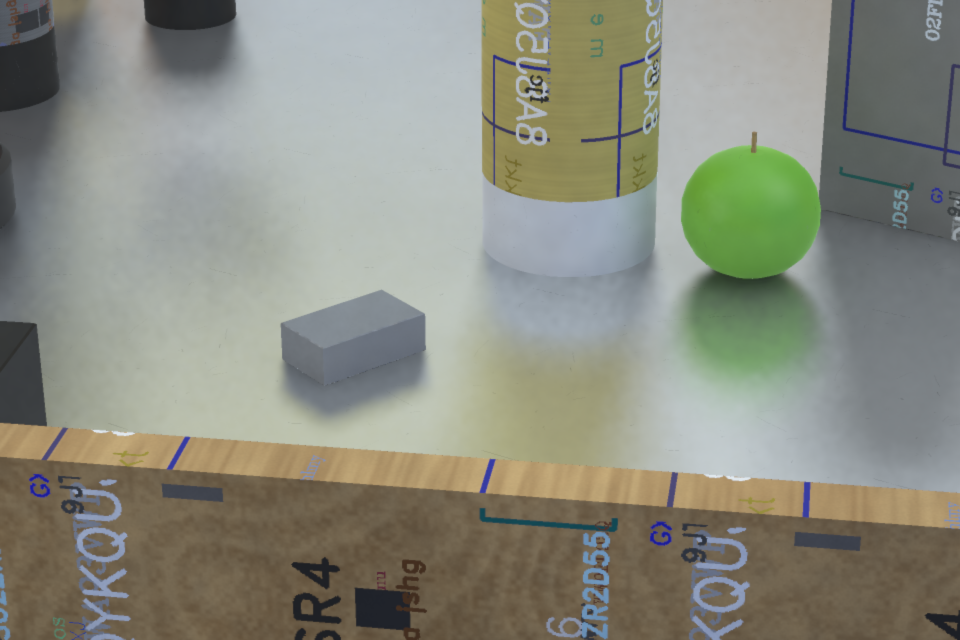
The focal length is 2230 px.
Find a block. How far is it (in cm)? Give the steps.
Pixel: (353, 337)
Edges: (284, 360), (423, 314)
Size in the image = sqrt((423 - 284)^2 + (360 - 314)^2) = 146 px
True size: about 6.6 cm
Depth = focal length * true size / size in the image = 2230 * 6.6 / 146 = 100.8 cm
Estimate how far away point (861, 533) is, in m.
0.624
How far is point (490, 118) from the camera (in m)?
1.088
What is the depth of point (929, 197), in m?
1.133
